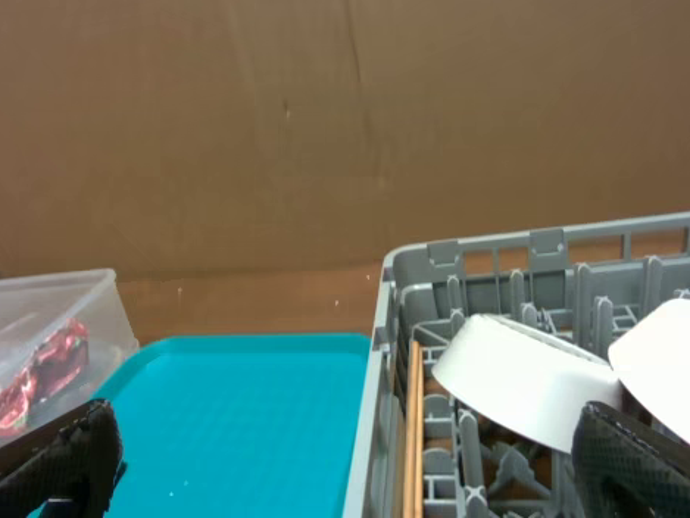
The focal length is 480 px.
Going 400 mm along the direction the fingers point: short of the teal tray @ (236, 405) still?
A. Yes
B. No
B. No
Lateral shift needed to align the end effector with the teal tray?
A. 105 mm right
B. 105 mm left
B. 105 mm left
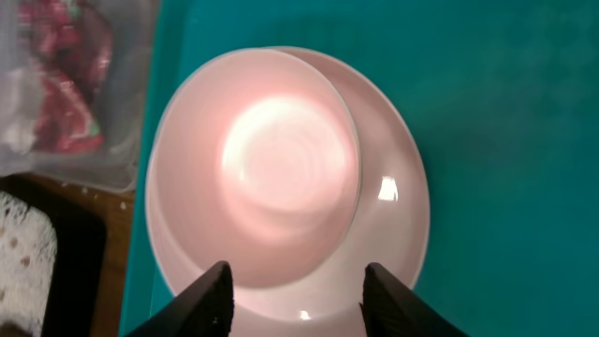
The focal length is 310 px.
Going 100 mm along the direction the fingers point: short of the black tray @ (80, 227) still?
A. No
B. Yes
B. Yes
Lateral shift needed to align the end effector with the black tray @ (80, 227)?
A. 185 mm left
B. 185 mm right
A. 185 mm left
